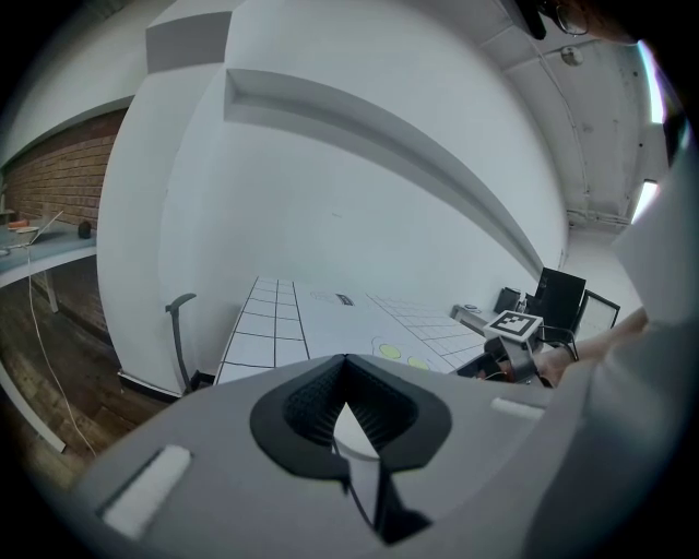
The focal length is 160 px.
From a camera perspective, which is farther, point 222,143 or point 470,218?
point 470,218

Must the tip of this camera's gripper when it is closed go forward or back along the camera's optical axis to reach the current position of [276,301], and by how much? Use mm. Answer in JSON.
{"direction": "forward", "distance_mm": 259}

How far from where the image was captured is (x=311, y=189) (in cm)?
56.7

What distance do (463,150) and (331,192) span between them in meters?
0.638

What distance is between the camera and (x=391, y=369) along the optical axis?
3.36 inches

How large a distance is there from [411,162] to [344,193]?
368mm

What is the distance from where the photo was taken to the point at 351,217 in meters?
0.639

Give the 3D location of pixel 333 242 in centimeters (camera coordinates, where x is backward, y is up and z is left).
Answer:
(-64.4, 13.4, 6.4)

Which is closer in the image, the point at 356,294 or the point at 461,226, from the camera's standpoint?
the point at 356,294

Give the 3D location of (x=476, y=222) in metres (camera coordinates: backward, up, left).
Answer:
(-0.864, 0.345, -0.802)

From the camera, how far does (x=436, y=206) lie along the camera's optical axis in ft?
2.444

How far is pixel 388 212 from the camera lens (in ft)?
2.225

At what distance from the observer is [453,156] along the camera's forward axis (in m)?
0.542

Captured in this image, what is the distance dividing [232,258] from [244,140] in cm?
44.8

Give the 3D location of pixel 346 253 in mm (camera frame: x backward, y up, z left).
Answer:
(-672, 94, 12)

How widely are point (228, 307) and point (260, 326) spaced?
47.0 cm

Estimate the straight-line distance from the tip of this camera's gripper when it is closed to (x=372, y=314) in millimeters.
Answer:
356

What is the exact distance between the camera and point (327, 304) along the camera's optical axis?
1.483ft

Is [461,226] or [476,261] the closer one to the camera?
[461,226]

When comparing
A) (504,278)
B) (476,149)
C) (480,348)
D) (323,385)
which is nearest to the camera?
(323,385)

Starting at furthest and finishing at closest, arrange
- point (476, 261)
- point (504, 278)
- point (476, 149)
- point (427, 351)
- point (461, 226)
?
1. point (504, 278)
2. point (476, 261)
3. point (461, 226)
4. point (476, 149)
5. point (427, 351)

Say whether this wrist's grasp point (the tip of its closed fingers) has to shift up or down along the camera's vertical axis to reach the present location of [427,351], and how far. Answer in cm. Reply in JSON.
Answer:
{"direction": "down", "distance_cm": 10.8}

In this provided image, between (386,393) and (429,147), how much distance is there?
833 millimetres

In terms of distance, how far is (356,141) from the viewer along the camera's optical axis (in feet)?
1.831

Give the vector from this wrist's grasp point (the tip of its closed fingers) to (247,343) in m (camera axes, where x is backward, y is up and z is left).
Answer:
(-0.096, -0.043, 0.155)

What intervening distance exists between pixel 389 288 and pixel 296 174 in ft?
2.076

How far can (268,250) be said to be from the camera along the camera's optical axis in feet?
1.894
